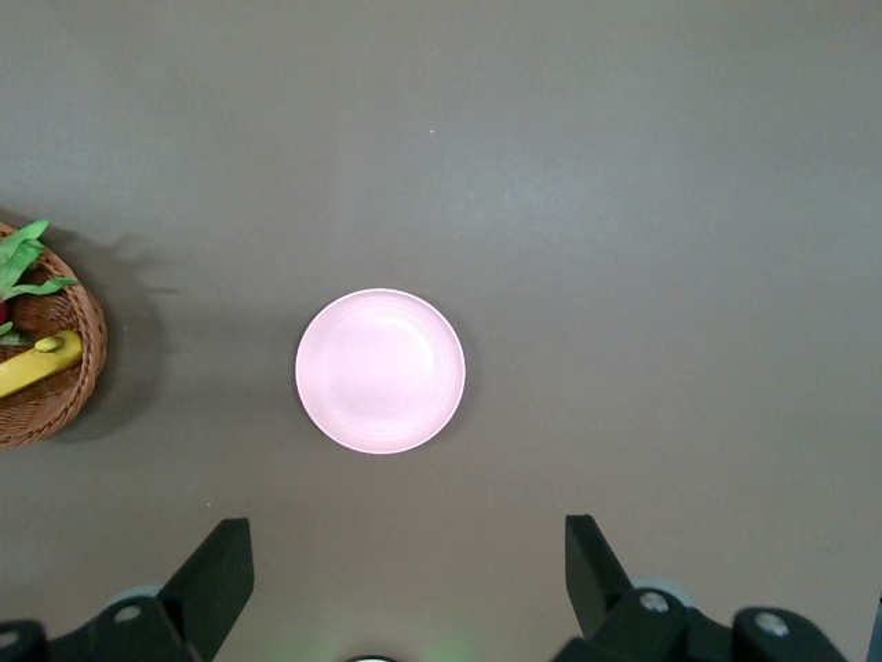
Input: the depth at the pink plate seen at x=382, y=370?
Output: About 0.641 m from the camera.
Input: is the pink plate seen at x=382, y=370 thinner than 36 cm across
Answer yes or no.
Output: Yes
